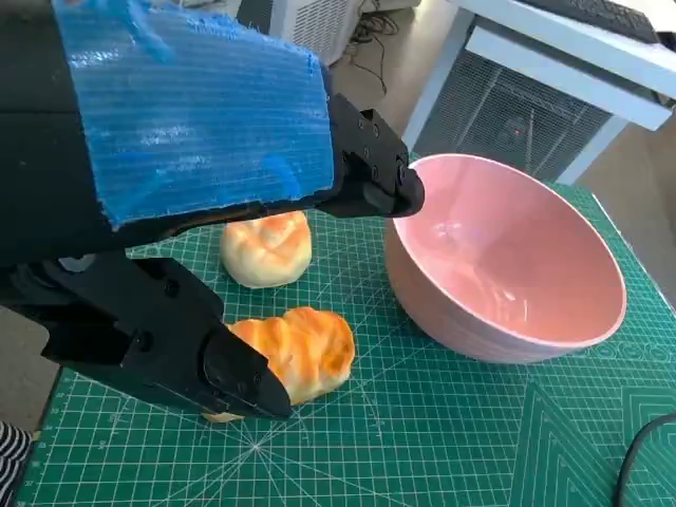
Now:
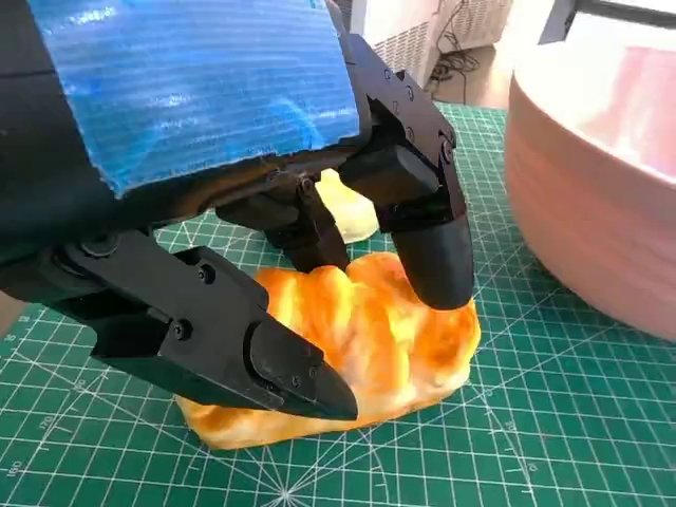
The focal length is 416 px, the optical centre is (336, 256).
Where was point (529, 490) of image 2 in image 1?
[379, 435]
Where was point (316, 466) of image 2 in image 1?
[271, 430]
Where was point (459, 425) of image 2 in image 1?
[347, 403]
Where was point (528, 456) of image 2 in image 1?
[381, 417]
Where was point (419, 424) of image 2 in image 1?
[326, 403]
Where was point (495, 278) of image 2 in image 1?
[376, 307]
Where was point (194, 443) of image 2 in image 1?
[202, 423]
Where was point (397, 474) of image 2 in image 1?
[314, 431]
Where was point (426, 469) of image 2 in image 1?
[328, 428]
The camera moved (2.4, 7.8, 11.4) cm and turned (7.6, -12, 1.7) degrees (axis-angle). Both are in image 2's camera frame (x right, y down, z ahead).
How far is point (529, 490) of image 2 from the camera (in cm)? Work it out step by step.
In image 1: (379, 435)
Lens distortion: small
Without the rotation = (379, 435) rotated by (-7.6, 12, -1.7) degrees = (484, 513)
Shift in x = 484 - 529 = -45 px
Pixels from centre = 484 - 336 = 148 px
Depth = (focal length × move right - pixels from centre × move ahead) / shift = (416 × 2.4 - 148 × 11.4) / (-45) = (998.4 - 1687.2) / (-45) = -688.8 / (-45) = 15.3 cm
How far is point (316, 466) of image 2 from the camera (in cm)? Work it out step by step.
In image 1: (271, 430)
Lens distortion: small
Without the rotation = (271, 430) rotated by (-7.6, 12, -1.7) degrees = (364, 498)
Shift in x = 364 - 316 = 48 px
Pixels from centre = 364 - 336 = 28 px
Depth = (focal length × move right - pixels from centre × move ahead) / shift = (416 × 2.4 - 28 × 11.4) / 48 = (998.4 - 319.2) / 48 = 679.2 / 48 = 14.2 cm
